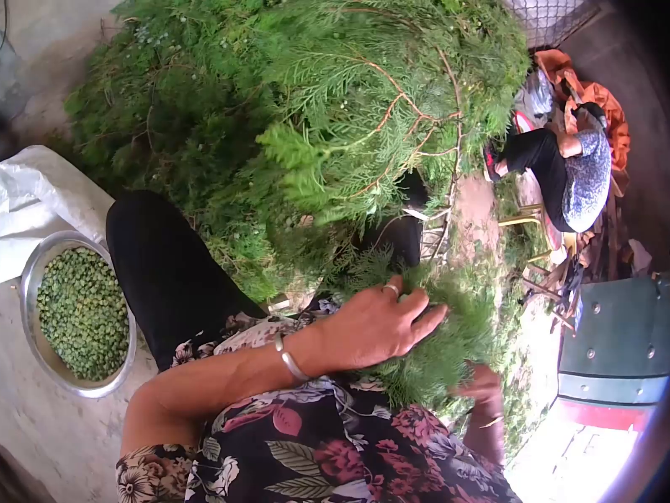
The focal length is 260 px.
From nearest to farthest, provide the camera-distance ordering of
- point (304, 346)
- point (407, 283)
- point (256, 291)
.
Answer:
point (304, 346) < point (407, 283) < point (256, 291)

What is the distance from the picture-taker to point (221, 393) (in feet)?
0.673

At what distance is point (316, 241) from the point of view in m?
0.413

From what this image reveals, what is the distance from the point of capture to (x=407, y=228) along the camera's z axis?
39.2cm

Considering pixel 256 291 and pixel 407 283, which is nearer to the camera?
pixel 407 283

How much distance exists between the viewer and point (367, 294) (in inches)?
10.64

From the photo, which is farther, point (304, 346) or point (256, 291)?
point (256, 291)

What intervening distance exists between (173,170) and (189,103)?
207mm

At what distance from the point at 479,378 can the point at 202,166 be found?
72.7 centimetres

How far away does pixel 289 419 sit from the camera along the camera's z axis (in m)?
0.184

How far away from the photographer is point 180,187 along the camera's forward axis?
0.630 m

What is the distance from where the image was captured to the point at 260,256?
719 mm

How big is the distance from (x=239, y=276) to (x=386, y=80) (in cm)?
63.9

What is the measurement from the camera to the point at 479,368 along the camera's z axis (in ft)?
0.891

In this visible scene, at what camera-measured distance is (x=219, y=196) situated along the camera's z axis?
0.602 metres

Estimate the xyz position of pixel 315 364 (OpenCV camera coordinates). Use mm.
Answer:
(-16, 110, 233)

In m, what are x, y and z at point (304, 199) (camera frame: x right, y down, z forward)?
(-0.033, -0.058, 0.283)

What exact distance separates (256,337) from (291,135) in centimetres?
26.5

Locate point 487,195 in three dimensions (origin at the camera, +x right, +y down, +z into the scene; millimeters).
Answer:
(801, -275, 1142)

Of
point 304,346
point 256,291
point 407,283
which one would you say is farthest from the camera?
point 256,291

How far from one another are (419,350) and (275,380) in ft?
0.521

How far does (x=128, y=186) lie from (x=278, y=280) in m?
0.556
